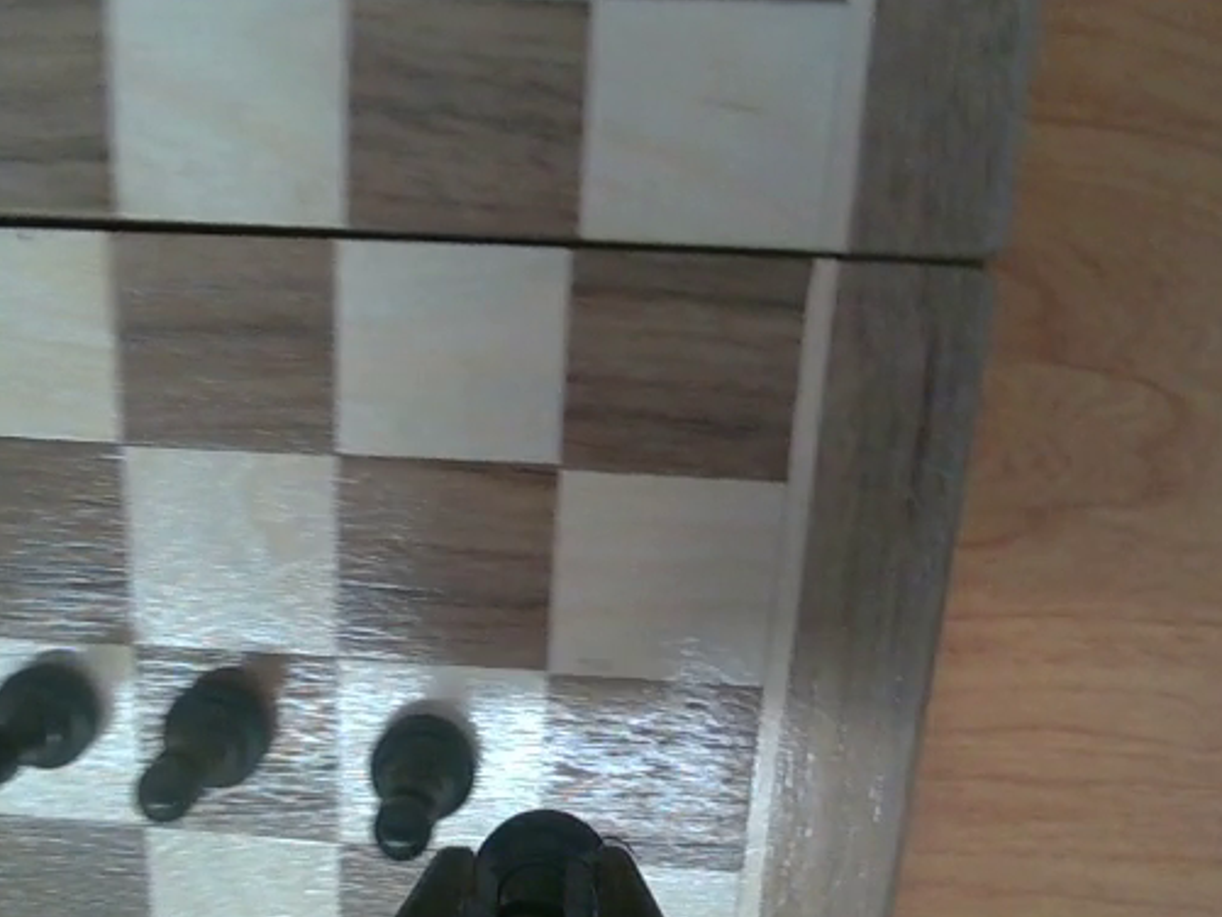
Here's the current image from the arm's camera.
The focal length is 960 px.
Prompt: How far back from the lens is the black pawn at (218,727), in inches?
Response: 5.3 in.

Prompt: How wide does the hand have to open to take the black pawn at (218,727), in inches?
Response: 0.5 in.

